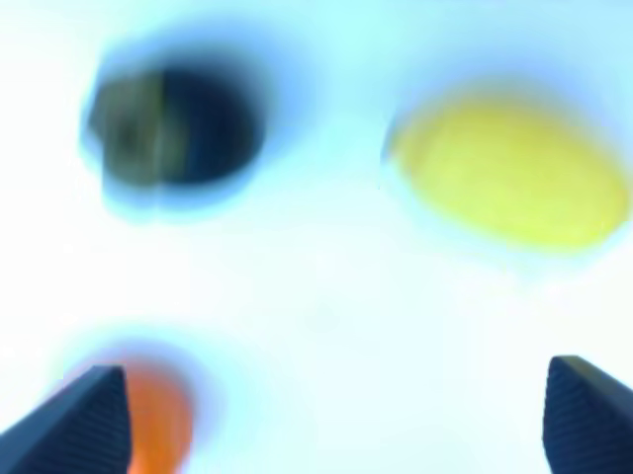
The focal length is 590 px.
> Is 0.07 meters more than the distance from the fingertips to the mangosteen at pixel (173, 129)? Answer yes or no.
No
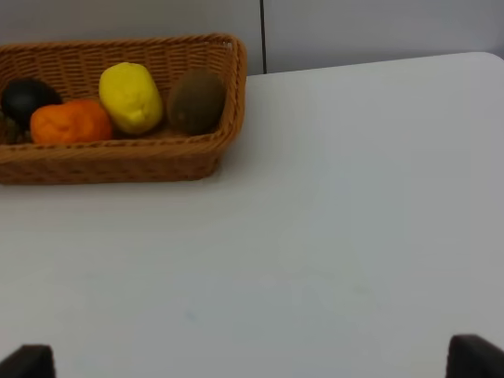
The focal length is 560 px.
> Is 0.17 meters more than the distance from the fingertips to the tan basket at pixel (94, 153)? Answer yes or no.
No
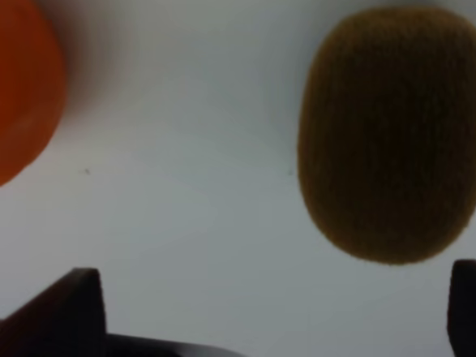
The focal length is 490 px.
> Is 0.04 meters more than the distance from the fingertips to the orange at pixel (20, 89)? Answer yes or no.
No
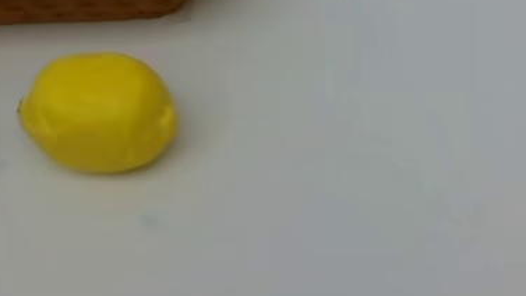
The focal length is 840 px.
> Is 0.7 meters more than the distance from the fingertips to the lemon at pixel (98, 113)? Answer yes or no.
Yes
